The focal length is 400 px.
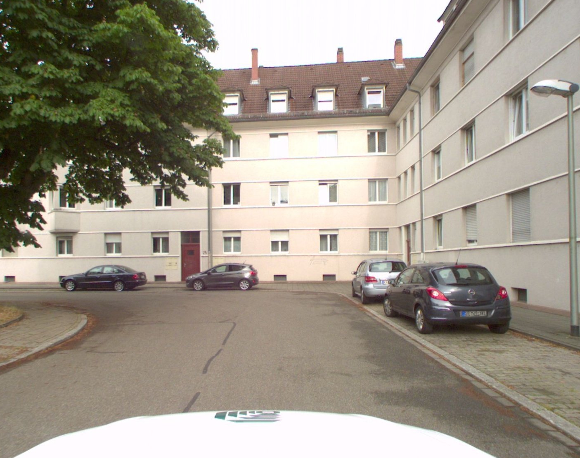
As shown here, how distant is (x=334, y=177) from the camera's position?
25606 millimetres

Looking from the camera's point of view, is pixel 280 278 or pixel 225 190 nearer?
pixel 280 278

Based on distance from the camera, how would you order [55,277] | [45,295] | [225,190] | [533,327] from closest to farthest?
[533,327], [45,295], [55,277], [225,190]

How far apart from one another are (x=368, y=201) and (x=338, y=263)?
14.0 ft

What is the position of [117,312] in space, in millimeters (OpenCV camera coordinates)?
(-5556, 2622, 12085)

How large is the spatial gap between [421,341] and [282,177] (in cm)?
1890

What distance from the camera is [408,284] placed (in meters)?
9.44

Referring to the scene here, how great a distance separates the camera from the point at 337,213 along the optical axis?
83.5ft

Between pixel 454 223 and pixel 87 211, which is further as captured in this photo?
pixel 87 211

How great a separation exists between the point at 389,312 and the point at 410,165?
546 inches

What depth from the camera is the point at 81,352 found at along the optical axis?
6654 mm

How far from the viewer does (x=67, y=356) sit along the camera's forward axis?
6.34 metres

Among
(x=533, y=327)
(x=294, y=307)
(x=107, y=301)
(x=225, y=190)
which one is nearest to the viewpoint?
(x=533, y=327)

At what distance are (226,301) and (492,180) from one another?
981cm

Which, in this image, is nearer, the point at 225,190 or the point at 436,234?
the point at 436,234

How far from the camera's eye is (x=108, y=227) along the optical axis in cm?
2516

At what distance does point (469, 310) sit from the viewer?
8.22 meters

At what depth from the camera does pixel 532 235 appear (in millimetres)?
11844

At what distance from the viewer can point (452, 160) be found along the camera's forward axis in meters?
17.3

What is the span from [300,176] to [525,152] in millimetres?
14636

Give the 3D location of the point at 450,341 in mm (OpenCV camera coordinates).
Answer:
(2894, 2057, 7635)

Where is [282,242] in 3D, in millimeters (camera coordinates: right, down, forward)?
(-627, 867, 25591)

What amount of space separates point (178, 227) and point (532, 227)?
19.2 meters
